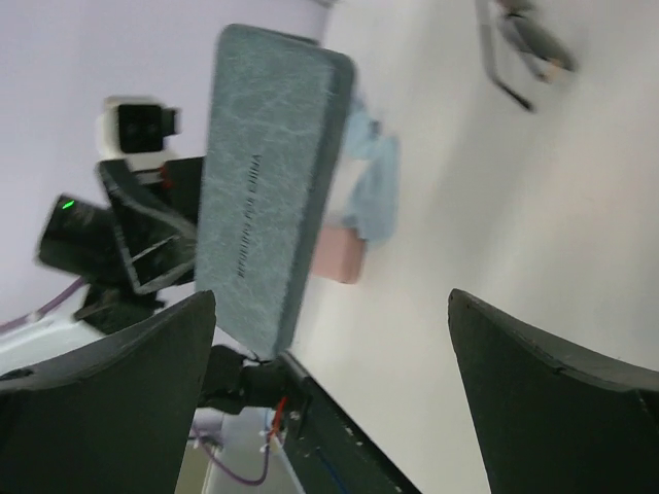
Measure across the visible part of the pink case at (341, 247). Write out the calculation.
Physical size ≈ 6.8 cm
Edges: (333, 279), (346, 228)
Size in the image = √((346 − 333)² + (279 − 228)²) = 53 px
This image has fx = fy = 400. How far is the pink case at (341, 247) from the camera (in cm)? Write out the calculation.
Distance from the camera = focal length × physical size / size in the image = 400 × 6.8 / 53 = 51.3 cm
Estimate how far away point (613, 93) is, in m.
0.27
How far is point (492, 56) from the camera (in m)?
0.39
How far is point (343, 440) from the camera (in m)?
0.47
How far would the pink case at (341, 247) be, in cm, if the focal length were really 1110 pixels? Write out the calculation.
Distance from the camera = focal length × physical size / size in the image = 1110 × 6.8 / 53 = 142.4 cm
